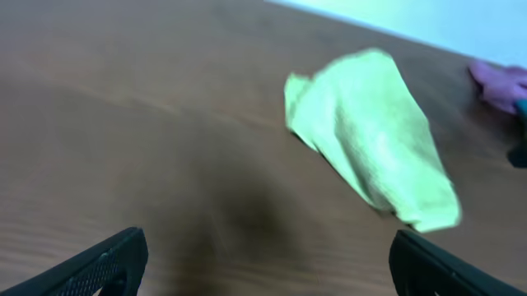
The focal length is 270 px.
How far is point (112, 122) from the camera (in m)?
0.271
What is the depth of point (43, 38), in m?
0.306
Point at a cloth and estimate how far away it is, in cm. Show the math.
Position in the image: (502, 81)
Opposite edges: (494, 105), (500, 68)
Size in pixels = sqrt((500 - 494)^2 + (105 - 68)^2) = 37 px
Real size ≈ 6.9 cm
Distance = focal length * real size / size in pixels = 270 * 6.9 / 37 = 50.4 cm
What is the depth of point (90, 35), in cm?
32.8
